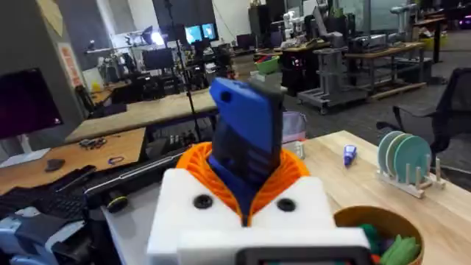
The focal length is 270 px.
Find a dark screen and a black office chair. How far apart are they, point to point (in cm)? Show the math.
Dark screen: at (29, 103), depth ≈ 163.1 cm
Black office chair: at (441, 110), depth ≈ 149.9 cm
Difference in the image plane ≈ 240.2 cm
Depth difference = 163.1 - 149.9 = 13.2 cm
Distance = sqrt(difference in the image plane^2 + depth difference^2) = sqrt(240.2^2 + 13.2^2) = 240.6 cm
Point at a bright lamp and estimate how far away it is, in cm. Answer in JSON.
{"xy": [157, 37], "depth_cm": 562.1}
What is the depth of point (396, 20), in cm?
442.4
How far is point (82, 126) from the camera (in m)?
2.331
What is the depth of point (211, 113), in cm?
226.1
